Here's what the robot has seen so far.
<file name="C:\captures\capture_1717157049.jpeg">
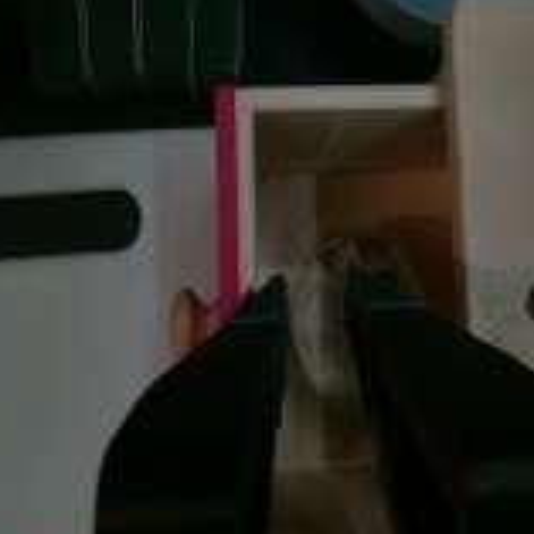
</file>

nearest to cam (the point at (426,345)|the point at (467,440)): the point at (467,440)
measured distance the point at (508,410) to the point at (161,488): 5.0 centimeters
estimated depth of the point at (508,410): 7.7 centimeters
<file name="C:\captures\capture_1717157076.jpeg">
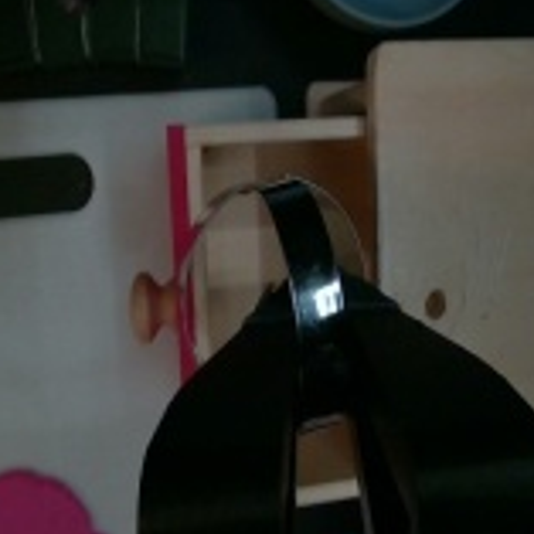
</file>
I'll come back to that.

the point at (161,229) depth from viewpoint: 32.0 centimeters
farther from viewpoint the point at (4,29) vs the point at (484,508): the point at (4,29)
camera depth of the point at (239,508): 7.1 centimeters
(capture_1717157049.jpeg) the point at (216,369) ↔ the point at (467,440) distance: 4.3 centimeters
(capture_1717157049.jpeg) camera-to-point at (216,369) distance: 9.5 centimeters
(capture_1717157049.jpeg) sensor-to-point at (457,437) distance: 7.4 centimeters
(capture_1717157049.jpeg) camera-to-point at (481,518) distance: 7.1 centimeters
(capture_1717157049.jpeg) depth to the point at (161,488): 7.2 centimeters
